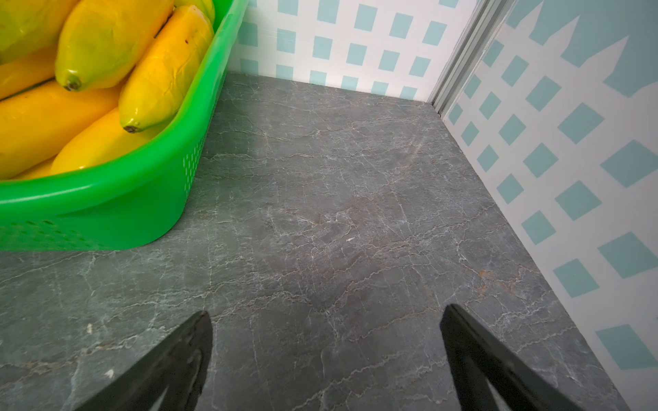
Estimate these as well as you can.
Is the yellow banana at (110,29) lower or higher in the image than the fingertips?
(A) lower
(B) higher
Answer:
B
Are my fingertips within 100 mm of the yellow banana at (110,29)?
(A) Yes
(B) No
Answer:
B
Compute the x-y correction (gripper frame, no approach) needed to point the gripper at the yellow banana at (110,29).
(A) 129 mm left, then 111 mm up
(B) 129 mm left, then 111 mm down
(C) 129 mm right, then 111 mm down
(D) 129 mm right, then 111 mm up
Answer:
A
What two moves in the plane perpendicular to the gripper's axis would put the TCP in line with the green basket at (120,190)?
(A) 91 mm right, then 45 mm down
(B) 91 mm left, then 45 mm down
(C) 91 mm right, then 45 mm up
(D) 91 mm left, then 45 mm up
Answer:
D
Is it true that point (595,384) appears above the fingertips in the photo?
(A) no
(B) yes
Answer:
A
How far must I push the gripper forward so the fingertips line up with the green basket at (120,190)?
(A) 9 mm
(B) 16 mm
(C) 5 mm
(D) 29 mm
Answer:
D
